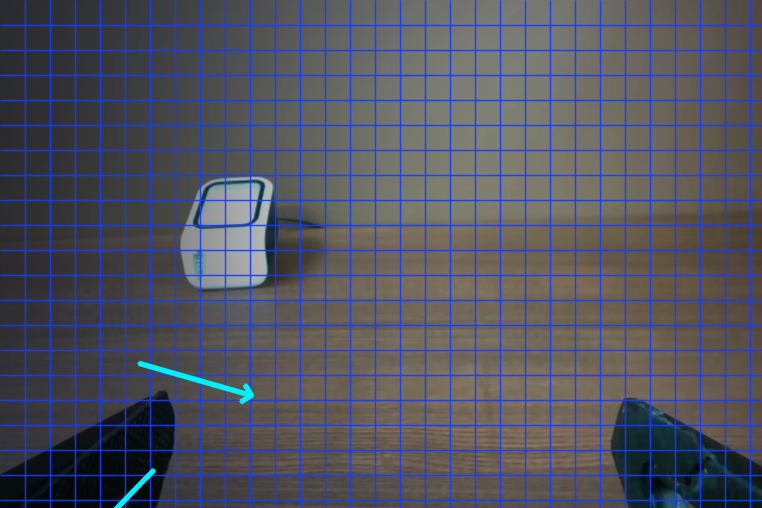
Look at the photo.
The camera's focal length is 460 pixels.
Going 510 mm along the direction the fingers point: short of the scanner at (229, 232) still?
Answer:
No
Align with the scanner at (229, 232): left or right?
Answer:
It's left for the scanner at (229, 232).
